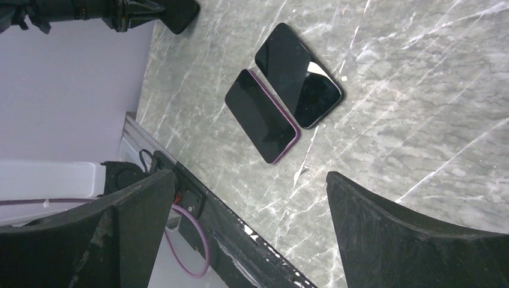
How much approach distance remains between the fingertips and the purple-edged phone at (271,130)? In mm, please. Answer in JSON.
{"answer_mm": 174}

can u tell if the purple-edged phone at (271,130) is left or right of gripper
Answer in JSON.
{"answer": "right"}

